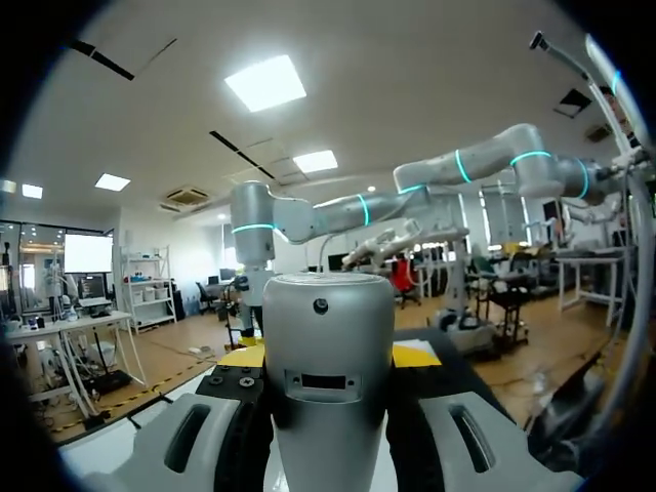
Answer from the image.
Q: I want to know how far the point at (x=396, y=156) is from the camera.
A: 3.24m.
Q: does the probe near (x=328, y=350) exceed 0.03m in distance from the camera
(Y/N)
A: Y.
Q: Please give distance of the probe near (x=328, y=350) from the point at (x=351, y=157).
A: 3.55m.
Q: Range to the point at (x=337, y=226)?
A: 0.58m.
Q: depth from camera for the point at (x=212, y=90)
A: 1.33m.
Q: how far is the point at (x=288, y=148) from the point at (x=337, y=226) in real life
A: 2.63m.
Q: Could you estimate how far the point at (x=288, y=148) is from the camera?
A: 2.72m.
